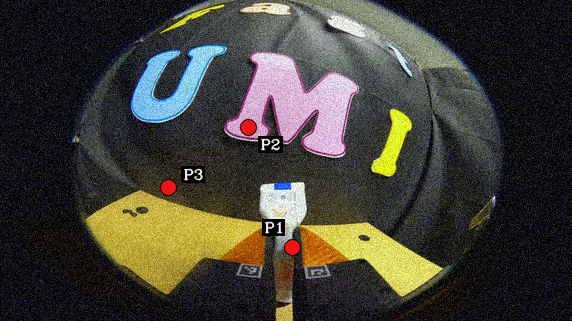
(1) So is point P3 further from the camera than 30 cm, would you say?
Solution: Yes.
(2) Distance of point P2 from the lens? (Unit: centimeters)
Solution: About 35.8 cm.
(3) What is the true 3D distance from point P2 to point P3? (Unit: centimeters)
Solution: About 38.1 cm.
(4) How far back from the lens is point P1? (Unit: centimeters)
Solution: About 10.2 cm.
